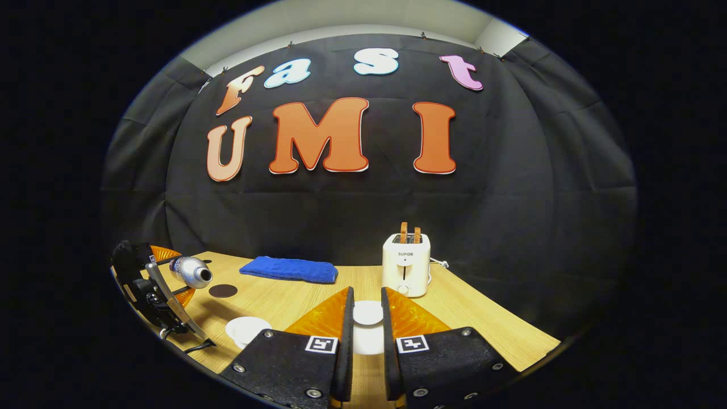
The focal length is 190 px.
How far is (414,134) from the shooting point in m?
0.555

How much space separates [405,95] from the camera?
20.99 inches

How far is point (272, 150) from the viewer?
58.9 centimetres

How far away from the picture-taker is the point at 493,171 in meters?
0.527

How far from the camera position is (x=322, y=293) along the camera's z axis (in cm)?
45.6

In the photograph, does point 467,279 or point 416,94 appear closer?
point 416,94

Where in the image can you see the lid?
(368, 313)

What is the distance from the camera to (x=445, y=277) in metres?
0.500

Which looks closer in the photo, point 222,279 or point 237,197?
point 222,279

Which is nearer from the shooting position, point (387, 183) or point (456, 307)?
point (456, 307)

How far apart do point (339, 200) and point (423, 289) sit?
1.363 feet

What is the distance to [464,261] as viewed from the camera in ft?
1.978

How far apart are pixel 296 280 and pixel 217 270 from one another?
35.5 cm

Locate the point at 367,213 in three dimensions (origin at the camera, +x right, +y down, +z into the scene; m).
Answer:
(0.008, 0.020, 0.619)

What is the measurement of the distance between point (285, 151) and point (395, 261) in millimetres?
555

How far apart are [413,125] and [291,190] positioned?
0.502 metres

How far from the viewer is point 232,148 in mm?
584

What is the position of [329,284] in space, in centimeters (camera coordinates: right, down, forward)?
(-11.3, 27.1, 52.2)
